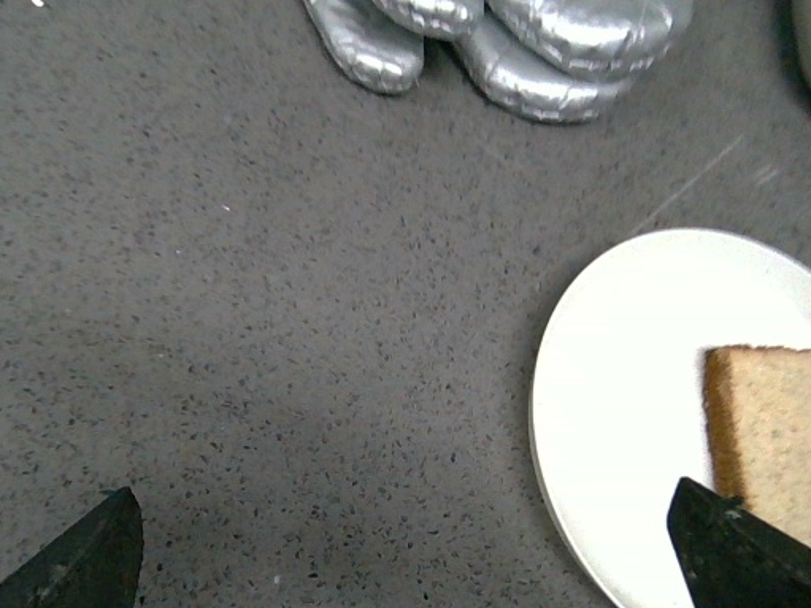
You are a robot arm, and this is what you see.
What's the spacing between the jaw tips and the bread at (775, 400) (cm)? Round it. Just the number. -> 24
